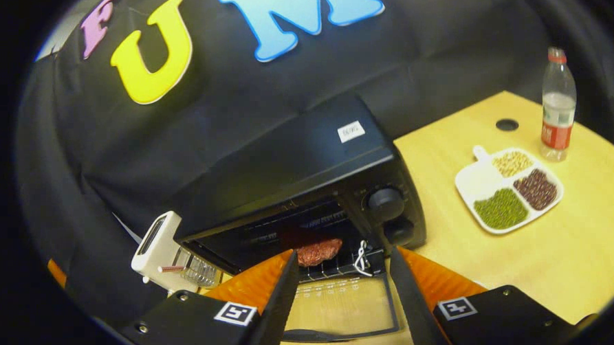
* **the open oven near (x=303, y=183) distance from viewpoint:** 23 cm
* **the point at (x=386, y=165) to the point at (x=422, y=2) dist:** 52 cm
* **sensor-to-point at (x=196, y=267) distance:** 41 cm
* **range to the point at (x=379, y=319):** 20 cm
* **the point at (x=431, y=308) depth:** 6 cm
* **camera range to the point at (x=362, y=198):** 22 cm
